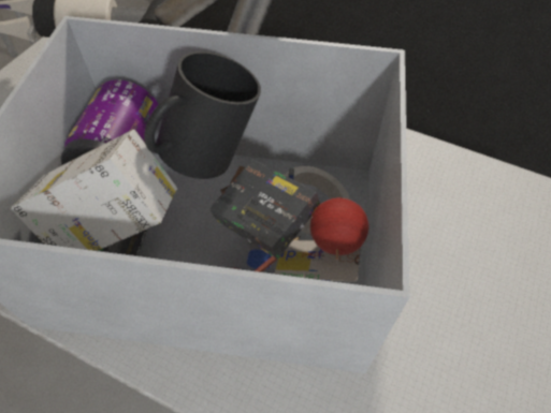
Which object lies further away from the lens, the card located at (317, 263) or point (320, 200)? point (320, 200)
Less than 0.3m between the lens and point (64, 117)? True or false? false
I need the actual distance from the card located at (317, 263) to the mug located at (202, 118), not the on-screen one. (Unit: m) about 0.188m
What's the camera depth reading for the mug located at (202, 118) in m? about 0.464m
distance point (444, 38) and the box located at (265, 207)
(Unit: m) about 0.652m
Would you say the box located at (265, 207) sits under 1.1m away from the camera? True or false? true
